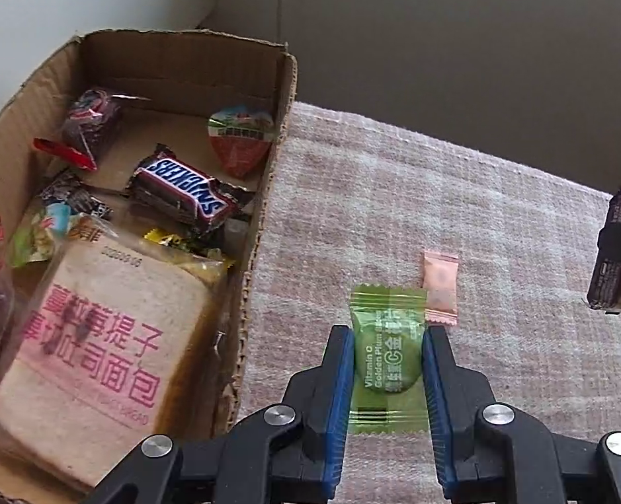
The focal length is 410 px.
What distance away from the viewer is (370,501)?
162mm

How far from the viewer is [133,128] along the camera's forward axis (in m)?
0.259

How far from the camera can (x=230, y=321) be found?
0.514ft

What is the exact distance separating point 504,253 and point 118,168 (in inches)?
10.25

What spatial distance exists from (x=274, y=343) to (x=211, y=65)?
0.591 feet

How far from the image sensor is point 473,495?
6.4 cm

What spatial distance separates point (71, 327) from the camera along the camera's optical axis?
14.7cm

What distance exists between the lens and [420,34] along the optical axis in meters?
0.566

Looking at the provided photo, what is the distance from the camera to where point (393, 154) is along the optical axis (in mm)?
281

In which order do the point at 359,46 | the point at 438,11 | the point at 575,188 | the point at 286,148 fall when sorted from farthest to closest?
the point at 359,46
the point at 438,11
the point at 575,188
the point at 286,148

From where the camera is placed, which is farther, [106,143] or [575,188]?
[575,188]

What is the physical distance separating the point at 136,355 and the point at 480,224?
0.224m

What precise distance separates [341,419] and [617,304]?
0.159 meters

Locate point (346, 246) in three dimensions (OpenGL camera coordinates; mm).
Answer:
(21, 3, -237)

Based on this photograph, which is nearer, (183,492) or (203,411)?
(183,492)

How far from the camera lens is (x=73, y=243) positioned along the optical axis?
0.166m

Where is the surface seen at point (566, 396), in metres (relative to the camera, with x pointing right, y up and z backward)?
(0.149, -0.091, -0.198)

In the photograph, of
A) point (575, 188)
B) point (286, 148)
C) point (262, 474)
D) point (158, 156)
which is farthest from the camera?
point (575, 188)

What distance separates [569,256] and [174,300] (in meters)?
0.262

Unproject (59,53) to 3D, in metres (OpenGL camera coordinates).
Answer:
(-0.177, 0.127, -0.213)

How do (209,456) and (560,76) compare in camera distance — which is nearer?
(209,456)

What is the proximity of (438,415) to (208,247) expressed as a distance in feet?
0.520

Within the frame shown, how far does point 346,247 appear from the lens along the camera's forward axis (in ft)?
0.774
